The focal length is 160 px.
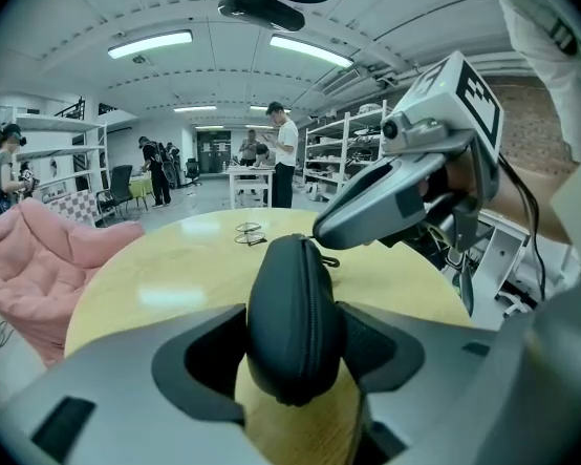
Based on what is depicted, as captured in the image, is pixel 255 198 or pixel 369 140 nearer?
pixel 369 140

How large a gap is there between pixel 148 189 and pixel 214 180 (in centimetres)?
330.4

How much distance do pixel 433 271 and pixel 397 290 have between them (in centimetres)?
11.4

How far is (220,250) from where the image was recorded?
266 mm

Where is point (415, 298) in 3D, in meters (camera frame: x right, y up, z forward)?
(0.172, -0.093, 0.176)

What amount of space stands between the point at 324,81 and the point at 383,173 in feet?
13.701

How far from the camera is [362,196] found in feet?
0.369

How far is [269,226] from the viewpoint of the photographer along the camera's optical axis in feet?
1.252

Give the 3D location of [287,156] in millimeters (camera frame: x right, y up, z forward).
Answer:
(-37, 1066, 2091)

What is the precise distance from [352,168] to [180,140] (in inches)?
228.83

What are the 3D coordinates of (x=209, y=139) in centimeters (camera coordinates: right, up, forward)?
(-306.5, 349.6, 501.9)

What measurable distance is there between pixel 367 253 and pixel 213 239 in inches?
11.88

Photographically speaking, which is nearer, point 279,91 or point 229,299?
point 229,299

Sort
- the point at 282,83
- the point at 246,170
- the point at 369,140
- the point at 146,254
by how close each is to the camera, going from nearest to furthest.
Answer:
the point at 146,254 < the point at 246,170 < the point at 369,140 < the point at 282,83

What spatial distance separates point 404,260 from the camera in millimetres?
260

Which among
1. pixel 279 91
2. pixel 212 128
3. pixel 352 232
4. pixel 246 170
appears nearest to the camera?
pixel 352 232

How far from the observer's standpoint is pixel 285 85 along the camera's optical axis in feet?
9.087

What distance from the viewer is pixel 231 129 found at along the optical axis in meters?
5.004

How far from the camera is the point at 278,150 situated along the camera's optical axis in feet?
6.821

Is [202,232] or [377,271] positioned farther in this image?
[202,232]

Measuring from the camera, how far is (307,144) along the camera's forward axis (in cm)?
448.8

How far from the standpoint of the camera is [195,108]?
3.251 m

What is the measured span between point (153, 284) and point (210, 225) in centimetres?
21.4
